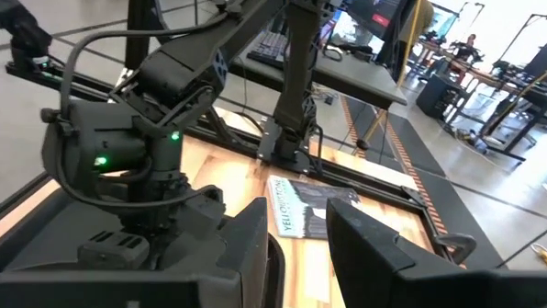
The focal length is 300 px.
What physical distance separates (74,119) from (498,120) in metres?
4.73

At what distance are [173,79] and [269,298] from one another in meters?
0.31

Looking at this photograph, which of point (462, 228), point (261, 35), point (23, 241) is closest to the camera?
point (23, 241)

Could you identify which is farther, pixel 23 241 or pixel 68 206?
pixel 68 206

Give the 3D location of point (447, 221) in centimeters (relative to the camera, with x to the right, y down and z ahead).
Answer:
(134.6, 51.9, 228.6)

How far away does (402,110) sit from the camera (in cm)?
419.0

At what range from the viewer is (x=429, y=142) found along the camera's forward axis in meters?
3.52

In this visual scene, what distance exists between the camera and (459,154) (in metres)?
3.54

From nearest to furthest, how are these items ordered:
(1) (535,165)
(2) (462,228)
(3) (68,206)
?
1. (3) (68,206)
2. (2) (462,228)
3. (1) (535,165)

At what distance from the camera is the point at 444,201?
251.0 cm

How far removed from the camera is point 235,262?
0.200 ft

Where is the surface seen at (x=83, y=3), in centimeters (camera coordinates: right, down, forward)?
(-229.2, -181.1, 354.3)

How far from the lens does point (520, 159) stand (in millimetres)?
3958

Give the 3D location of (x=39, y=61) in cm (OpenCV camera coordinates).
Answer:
(-50.6, -20.1, 63.6)

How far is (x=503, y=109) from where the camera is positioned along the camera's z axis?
3.77 m

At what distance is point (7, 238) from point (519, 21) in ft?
17.99

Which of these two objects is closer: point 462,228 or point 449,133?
point 462,228

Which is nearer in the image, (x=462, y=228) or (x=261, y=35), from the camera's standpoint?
(x=261, y=35)

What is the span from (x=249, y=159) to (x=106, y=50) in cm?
278.6

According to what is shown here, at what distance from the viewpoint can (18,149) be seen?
1527 millimetres

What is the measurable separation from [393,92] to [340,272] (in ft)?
3.46

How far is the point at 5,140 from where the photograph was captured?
1549mm

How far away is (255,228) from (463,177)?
3.55 meters
